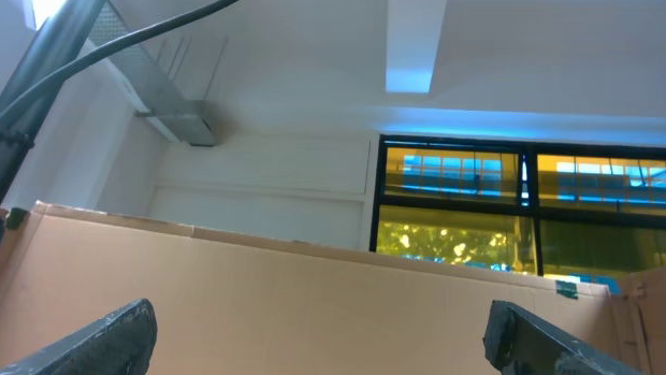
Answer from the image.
Range to point <562, 72>, in meters? Number only. 2.54
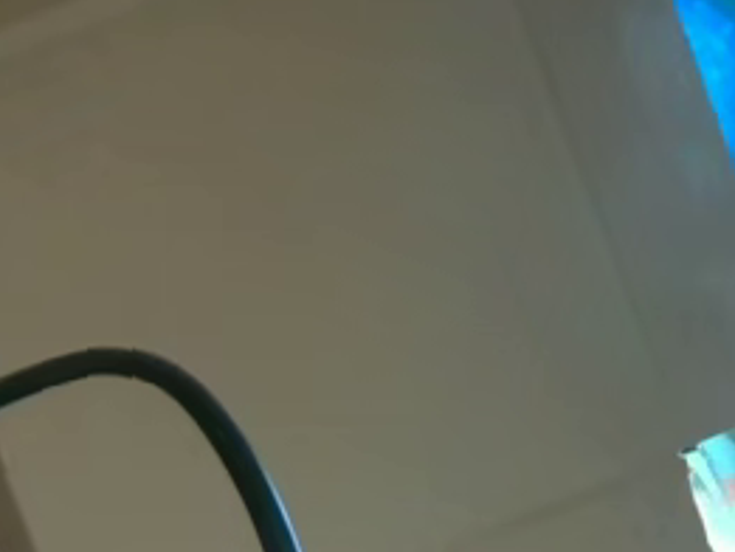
Range to point <381, 15>, in meters? Number only. 0.87
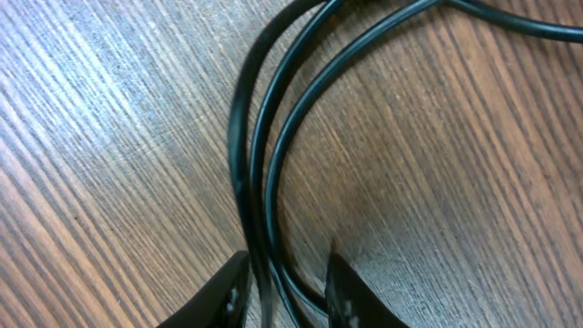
Range to point <287, 271>, in meters? Number only. 0.10
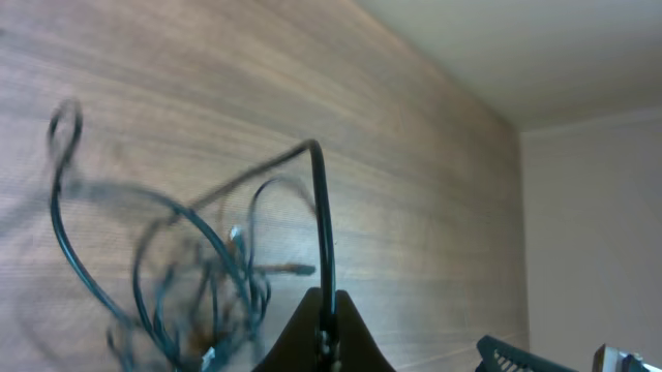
Range to point <163, 338>, in meters? Number only. 0.27
